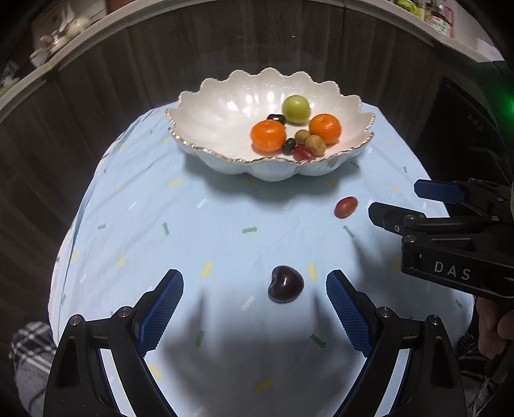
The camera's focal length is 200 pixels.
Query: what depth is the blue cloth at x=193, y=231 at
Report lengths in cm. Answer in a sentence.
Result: The picture puts the blue cloth at x=193, y=231 at a depth of 19.5cm.
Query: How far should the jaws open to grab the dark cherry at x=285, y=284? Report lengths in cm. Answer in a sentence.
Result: The dark cherry at x=285, y=284 is approximately 2.7cm in width.
